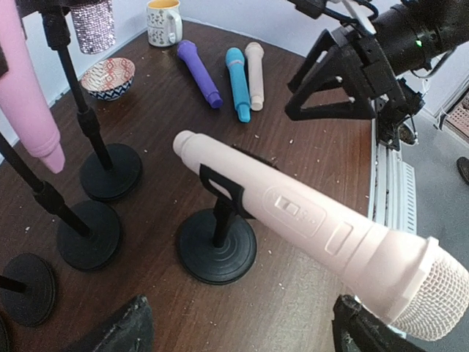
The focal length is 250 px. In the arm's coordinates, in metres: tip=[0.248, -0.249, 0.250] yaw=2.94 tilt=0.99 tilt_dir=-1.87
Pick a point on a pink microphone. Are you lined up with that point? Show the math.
Pink microphone: at (39, 126)
Going straight down, the gripper lands at: (217, 317)
Offset right in the image ≈ -0.145 m
Offset up in the image ≈ 0.099 m
Image right, in the arm's axes = (cos(yaw), sin(yaw)) = (cos(2.94), sin(2.94)) = (-0.980, 0.200)
Image up, in the arm's axes = (-sin(yaw), cos(yaw)) = (-0.200, -0.980)
Move = offset right × image right + offset up × image up = -0.145 × (-0.980, 0.200) + 0.099 × (-0.200, -0.980) = (0.122, -0.126) m
Goal = tip + move = (0.248, -0.249) + (0.122, -0.126) = (0.370, -0.375) m
Distance to move = √(0.122² + (-0.126)²) = 0.175 m
Lined up (within 0.02 m)? 0.175 ≥ 0.02, so no
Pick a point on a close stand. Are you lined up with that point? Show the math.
Close stand: at (90, 231)
Going straight down, the gripper lands at: (217, 317)
Offset right in the image ≈ -0.189 m
Offset up in the image ≈ 0.097 m
Image right, in the arm's axes = (cos(yaw), sin(yaw)) = (cos(2.94), sin(2.94)) = (-0.980, 0.200)
Image up, in the arm's axes = (-sin(yaw), cos(yaw)) = (-0.200, -0.980)
Move = offset right × image right + offset up × image up = -0.189 × (-0.980, 0.200) + 0.097 × (-0.200, -0.980) = (0.166, -0.133) m
Goal = tip + move = (0.248, -0.249) + (0.166, -0.133) = (0.414, -0.382) m
Distance to move = √(0.166² + (-0.133)²) = 0.213 m
Lined up (within 0.02 m)? 0.213 ≥ 0.02, so no
